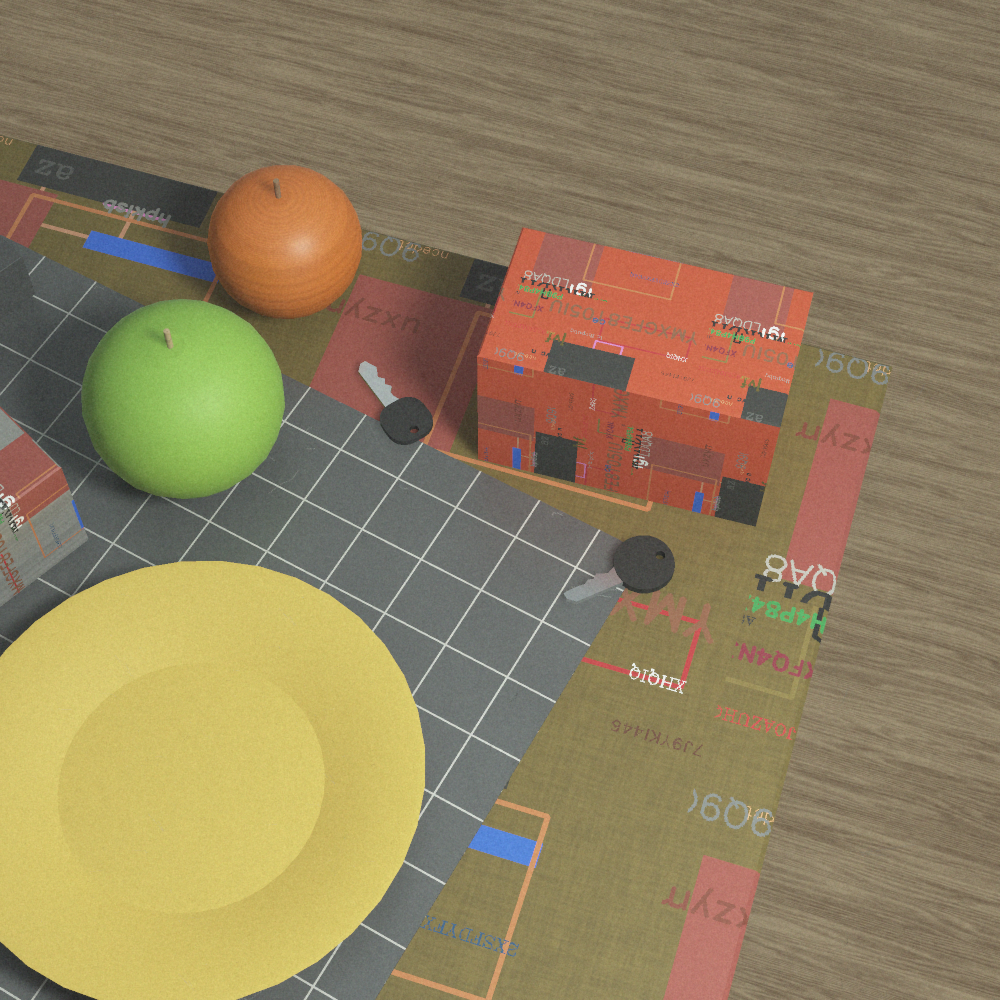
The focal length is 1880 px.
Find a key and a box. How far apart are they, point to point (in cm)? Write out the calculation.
Key: at (630, 570), depth ≈ 76.4 cm
Box: at (638, 374), depth ≈ 72.4 cm
Difference in the image plane ≈ 7.7 cm
Depth difference = 76.4 - 72.4 = 4.0 cm
Distance = √(difference in the image plane² + depth difference²) = √(7.7² + 4.0²) = 8.7 cm
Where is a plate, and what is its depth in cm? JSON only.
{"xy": [199, 782], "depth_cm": 71.6}
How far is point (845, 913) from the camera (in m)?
1.60
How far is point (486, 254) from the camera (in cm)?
195.2
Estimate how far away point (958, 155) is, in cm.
202.3
